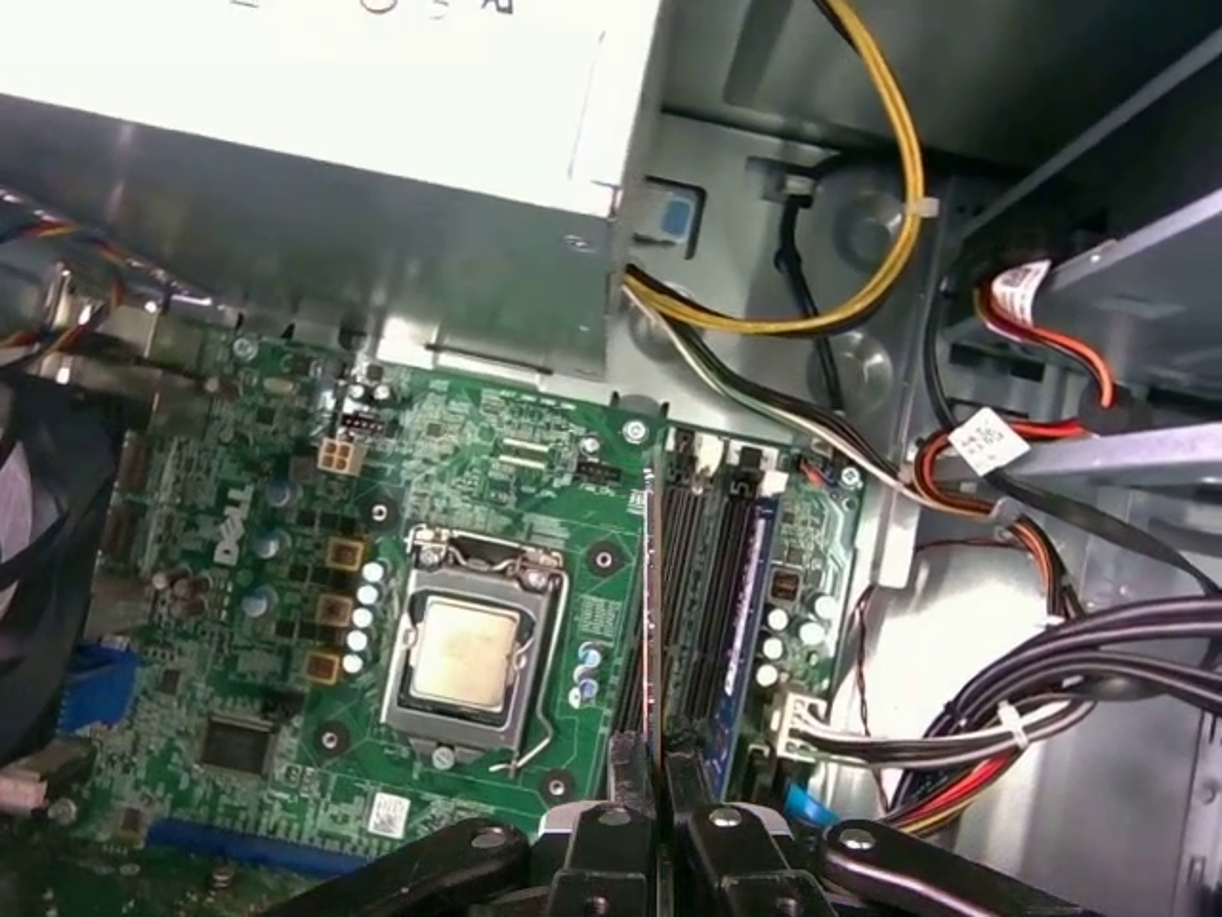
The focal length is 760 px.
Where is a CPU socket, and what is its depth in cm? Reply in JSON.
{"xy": [482, 619], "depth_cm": 24.1}
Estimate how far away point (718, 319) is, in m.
0.225
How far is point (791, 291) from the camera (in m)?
0.266
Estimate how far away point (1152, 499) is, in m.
0.211
